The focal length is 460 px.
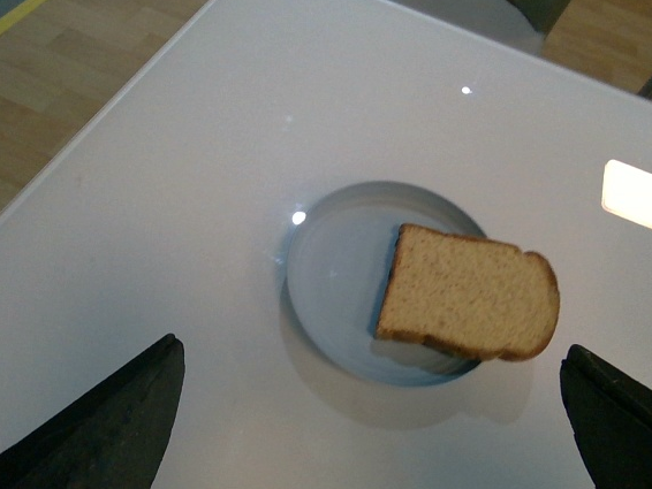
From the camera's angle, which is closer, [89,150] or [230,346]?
[230,346]

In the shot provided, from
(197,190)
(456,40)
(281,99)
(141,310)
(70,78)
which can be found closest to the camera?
(141,310)

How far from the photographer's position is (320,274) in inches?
15.89

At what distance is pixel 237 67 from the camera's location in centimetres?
54.6

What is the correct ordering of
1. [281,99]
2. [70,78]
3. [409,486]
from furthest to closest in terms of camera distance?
[70,78] > [281,99] > [409,486]

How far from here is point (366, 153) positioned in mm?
498

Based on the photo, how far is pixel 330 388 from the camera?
35.6 cm

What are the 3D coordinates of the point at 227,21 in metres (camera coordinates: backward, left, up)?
(-0.589, 0.125, 0.283)

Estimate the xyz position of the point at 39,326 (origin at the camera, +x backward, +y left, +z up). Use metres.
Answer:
(-0.356, 0.224, -0.064)

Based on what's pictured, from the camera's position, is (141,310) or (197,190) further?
(197,190)

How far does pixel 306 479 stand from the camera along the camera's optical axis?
0.322m

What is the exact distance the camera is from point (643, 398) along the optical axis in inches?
3.12

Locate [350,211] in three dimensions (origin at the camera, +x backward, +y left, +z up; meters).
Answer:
(-0.443, -0.024, 0.032)

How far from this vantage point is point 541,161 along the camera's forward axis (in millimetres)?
535

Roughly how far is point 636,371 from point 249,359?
34.4 cm

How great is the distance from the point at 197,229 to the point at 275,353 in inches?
5.42

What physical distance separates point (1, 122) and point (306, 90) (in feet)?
4.015

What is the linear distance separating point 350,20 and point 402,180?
28.0 centimetres

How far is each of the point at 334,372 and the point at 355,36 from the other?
0.451 metres

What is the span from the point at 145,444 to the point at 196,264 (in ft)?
1.075

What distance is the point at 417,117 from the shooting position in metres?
0.543

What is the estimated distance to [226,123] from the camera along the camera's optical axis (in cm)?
49.5

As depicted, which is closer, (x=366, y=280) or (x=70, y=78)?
(x=366, y=280)
